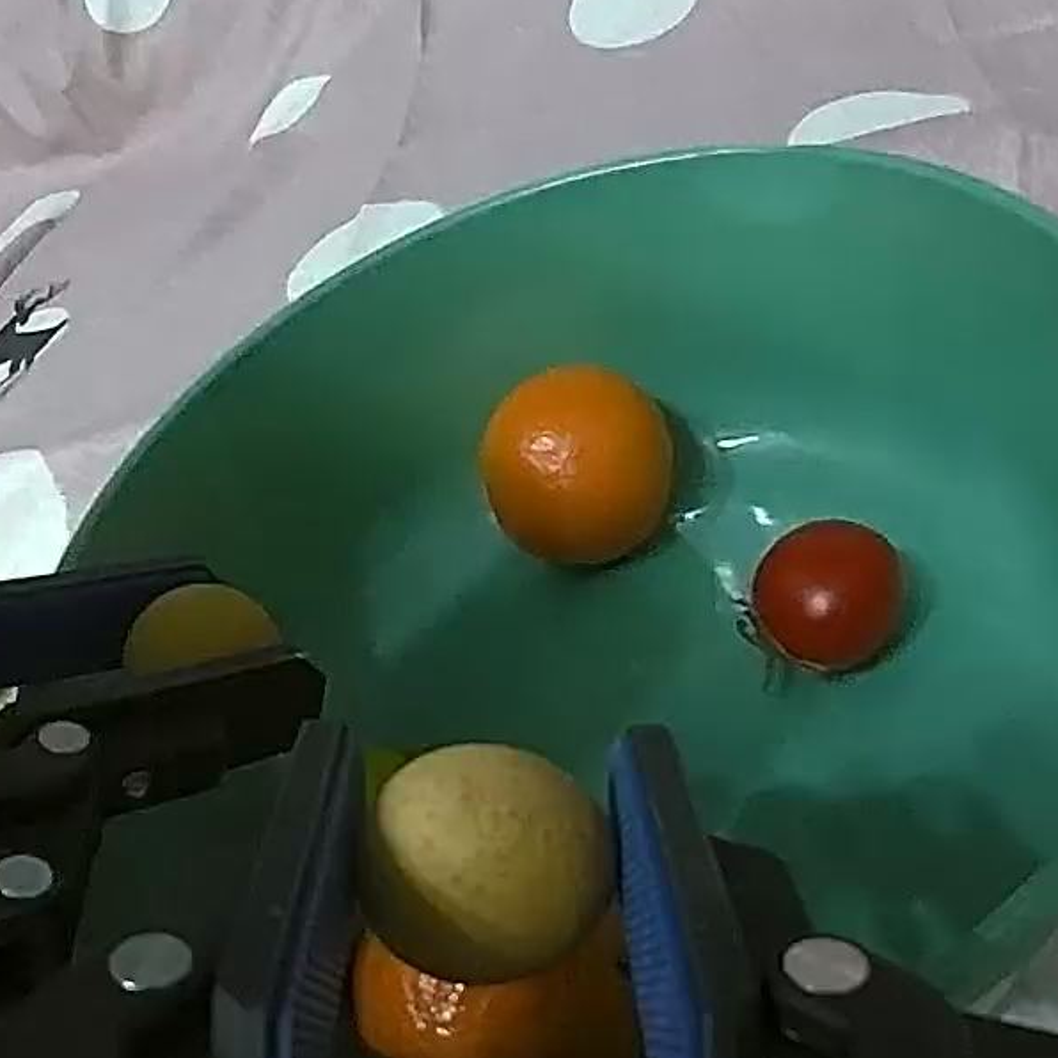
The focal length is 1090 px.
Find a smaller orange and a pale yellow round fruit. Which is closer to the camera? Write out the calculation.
Smaller orange: pixel (574, 450), depth: about 23.8 cm
Pale yellow round fruit: pixel (485, 858), depth: about 10.2 cm
Depths: 10.2 < 23.8
Closer: pale yellow round fruit
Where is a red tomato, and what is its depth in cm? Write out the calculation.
Pixel: (829, 584)
Edge pixels: (751, 596), (902, 596)
Size in pixels = 902 - 751 = 151 px
Real size: about 3.0 cm
Distance = focal length * real size / size in pixels = 1090 * 3.0 / 151 = 21.7 cm
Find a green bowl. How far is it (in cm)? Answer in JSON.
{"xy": [890, 345], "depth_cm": 22.3}
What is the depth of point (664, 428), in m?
0.243
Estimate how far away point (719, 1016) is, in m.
0.074
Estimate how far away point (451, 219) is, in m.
0.251
